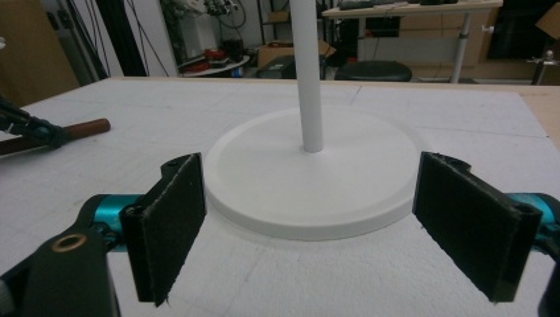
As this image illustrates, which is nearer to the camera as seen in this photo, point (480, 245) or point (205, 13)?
point (480, 245)

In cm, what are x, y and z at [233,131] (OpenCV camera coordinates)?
(-5.2, -3.0, 32.1)

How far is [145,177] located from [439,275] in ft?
0.83

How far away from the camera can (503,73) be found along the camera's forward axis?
2.13 meters

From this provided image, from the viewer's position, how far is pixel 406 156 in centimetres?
24.3

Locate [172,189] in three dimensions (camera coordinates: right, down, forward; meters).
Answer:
(-0.029, 0.009, 0.077)

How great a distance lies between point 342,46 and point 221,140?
2.92 meters

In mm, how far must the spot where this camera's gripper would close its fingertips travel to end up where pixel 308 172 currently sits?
127

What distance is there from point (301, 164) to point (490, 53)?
2.56 metres

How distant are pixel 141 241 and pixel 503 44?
2732 mm

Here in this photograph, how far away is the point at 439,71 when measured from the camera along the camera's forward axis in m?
2.08

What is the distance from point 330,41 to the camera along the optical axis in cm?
313.9

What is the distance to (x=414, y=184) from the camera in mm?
211

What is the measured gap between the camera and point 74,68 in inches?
73.12

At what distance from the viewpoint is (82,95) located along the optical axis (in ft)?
1.88

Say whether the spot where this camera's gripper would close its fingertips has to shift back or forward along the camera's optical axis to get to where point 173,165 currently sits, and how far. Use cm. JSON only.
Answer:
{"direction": "back", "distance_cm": 2.5}

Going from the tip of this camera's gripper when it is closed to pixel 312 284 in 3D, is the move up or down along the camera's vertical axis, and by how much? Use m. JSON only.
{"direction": "down", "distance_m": 0.065}

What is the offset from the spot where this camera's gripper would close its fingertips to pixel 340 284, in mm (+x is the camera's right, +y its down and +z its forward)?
(25, 65, 48)

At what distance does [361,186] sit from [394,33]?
2.21 m

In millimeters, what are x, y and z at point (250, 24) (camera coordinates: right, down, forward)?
(-361, -1623, 3477)

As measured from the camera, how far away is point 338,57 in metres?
2.92

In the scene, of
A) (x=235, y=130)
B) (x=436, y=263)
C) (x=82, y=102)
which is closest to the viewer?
(x=436, y=263)

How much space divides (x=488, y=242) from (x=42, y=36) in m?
2.21

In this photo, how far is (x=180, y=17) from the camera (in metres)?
2.98

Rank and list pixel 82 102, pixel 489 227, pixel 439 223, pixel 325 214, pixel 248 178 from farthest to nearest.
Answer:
pixel 82 102
pixel 248 178
pixel 325 214
pixel 439 223
pixel 489 227

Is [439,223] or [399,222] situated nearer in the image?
[439,223]

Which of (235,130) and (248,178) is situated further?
(235,130)
